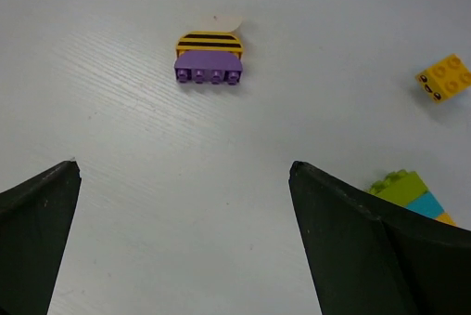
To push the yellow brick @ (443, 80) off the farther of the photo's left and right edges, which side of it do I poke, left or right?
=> right
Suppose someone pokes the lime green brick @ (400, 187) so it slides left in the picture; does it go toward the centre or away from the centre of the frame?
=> toward the centre
